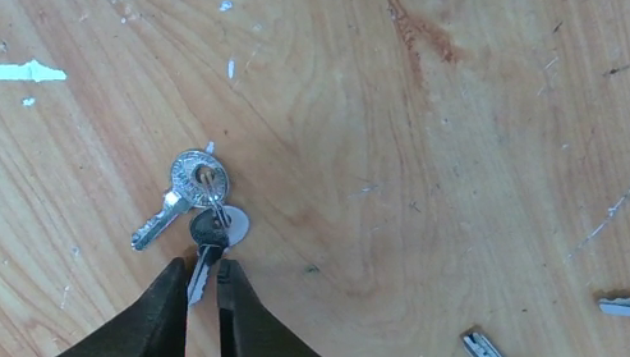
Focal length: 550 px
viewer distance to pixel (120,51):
12.4 cm
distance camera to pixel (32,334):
15.0 cm
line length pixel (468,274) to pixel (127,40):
10.9 cm
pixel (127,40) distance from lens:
12.3 cm
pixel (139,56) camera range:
12.5 cm
